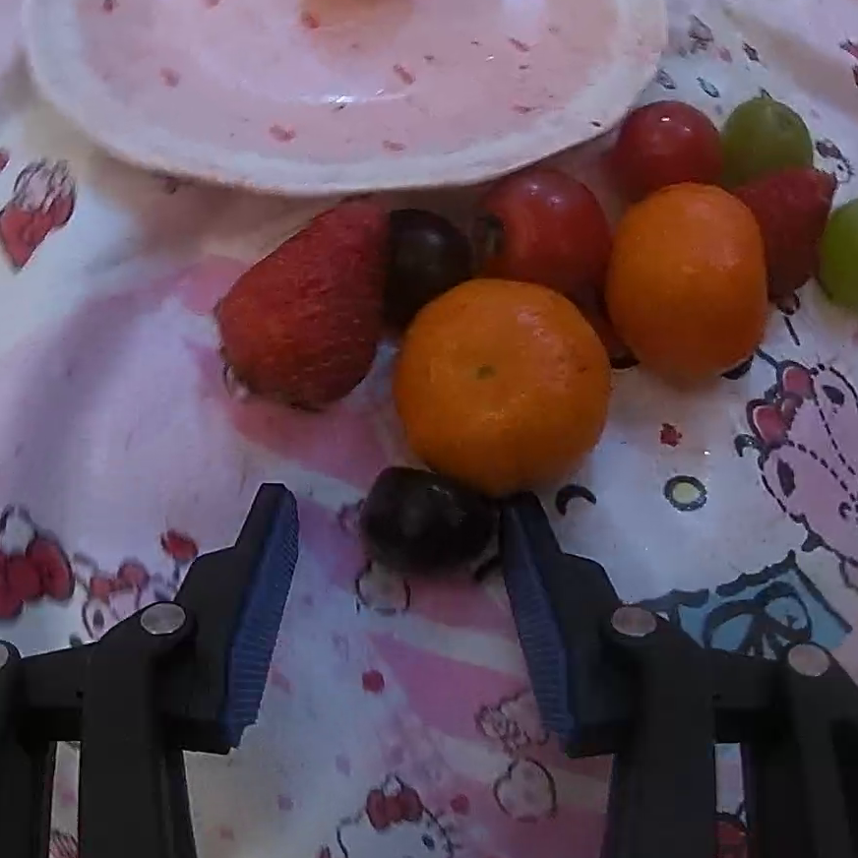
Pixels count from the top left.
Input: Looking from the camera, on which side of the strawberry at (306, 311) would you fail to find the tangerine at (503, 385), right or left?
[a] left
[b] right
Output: a
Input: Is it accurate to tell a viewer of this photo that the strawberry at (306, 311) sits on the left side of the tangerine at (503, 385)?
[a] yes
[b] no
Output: a
